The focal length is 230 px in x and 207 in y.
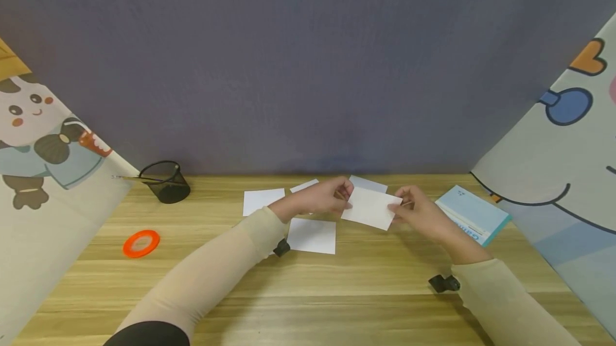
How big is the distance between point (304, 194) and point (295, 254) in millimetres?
167

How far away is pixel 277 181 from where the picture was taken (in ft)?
2.072

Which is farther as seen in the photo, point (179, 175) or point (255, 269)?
point (179, 175)

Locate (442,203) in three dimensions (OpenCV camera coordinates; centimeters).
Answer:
(35.9, 9.1, 61.2)

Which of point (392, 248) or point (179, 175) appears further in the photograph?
point (179, 175)

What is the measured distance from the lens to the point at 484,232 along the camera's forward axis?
544 mm

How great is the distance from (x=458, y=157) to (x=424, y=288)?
0.417 meters

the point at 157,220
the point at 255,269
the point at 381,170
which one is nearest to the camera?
the point at 255,269

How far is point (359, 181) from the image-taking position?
2.209ft

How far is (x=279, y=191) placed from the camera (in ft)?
2.066

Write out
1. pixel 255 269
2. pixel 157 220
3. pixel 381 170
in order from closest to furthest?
pixel 255 269, pixel 157 220, pixel 381 170

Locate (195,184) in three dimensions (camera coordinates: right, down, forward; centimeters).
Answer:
(-31.2, 3.5, 62.4)

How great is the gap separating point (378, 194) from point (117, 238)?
59.8cm

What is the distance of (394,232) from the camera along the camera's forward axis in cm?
53.7

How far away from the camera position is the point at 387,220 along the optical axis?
497 mm

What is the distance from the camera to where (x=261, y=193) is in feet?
2.036

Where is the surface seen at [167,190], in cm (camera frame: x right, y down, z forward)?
(-37.5, 5.1, 60.2)

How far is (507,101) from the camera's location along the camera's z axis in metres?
0.501

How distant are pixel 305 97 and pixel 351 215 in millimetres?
291

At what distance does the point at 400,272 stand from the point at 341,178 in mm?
243

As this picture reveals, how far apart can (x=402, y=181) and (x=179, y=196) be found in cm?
62.8

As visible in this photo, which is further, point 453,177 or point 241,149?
point 453,177

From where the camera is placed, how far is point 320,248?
0.501m
